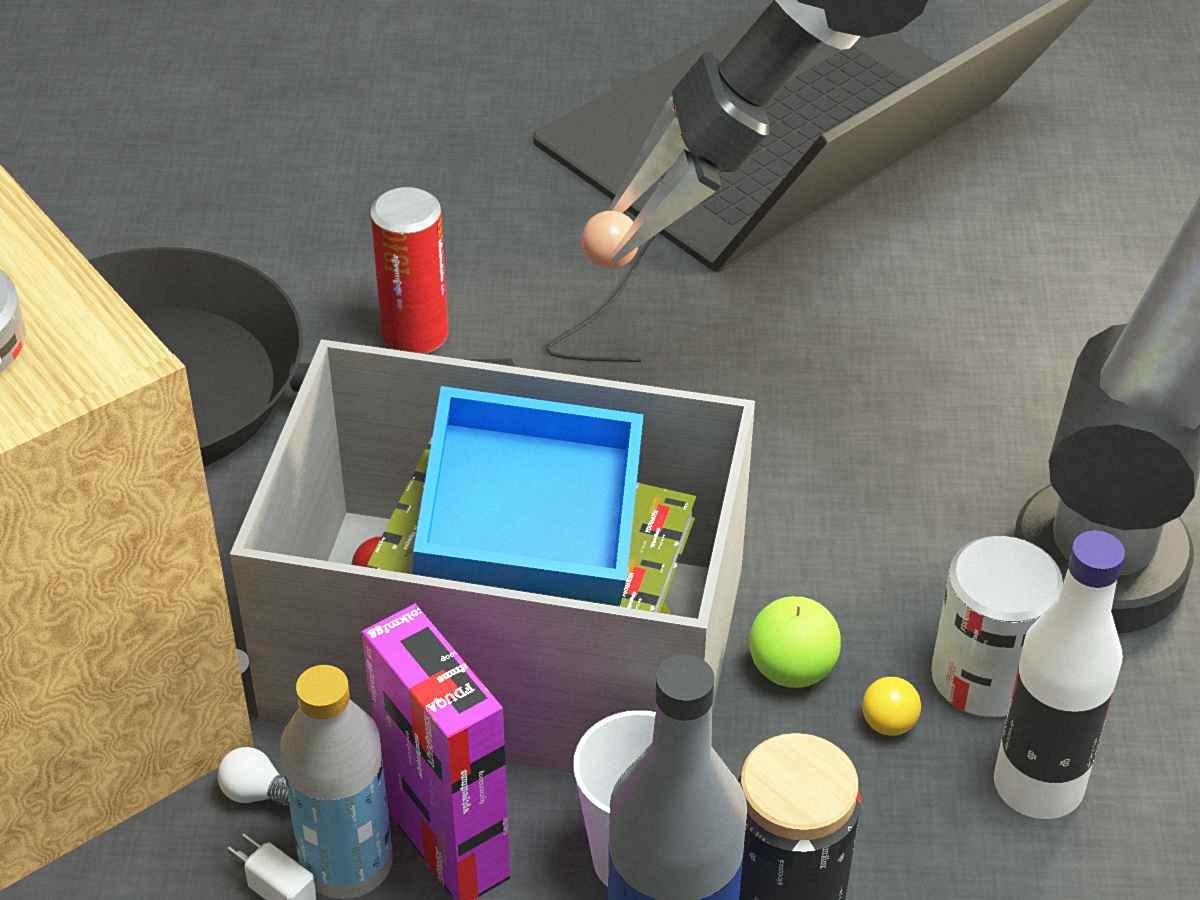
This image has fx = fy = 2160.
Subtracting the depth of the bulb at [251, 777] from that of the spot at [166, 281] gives 0.35 meters.
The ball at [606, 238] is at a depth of 1.48 meters.
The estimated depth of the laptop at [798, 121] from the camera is 1.91 meters.
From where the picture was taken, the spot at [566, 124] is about 1.91 meters away.
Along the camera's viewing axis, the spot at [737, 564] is 1.51 meters out.
